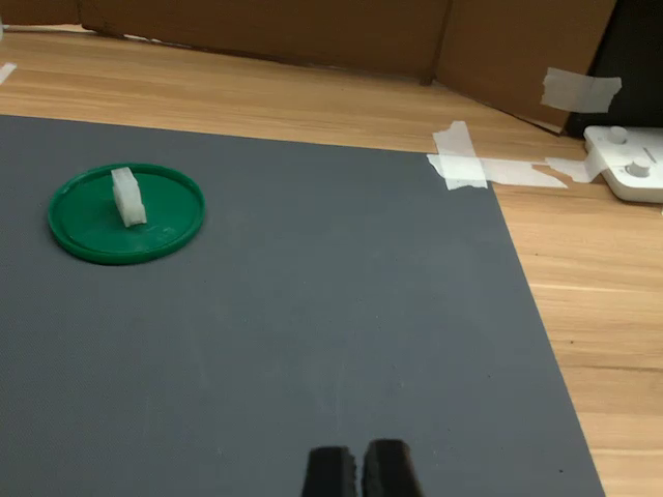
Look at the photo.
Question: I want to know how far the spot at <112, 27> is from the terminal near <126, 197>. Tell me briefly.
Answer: Around 0.27 meters, point to point.

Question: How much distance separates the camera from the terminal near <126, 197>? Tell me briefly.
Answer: Maybe 0.36 meters.

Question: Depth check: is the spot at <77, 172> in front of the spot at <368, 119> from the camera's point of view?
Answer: yes

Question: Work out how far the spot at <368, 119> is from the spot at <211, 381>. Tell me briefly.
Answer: Looks like 0.28 meters.

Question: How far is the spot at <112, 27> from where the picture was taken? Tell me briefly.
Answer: 0.56 meters from the camera.

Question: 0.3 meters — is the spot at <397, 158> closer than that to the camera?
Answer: no

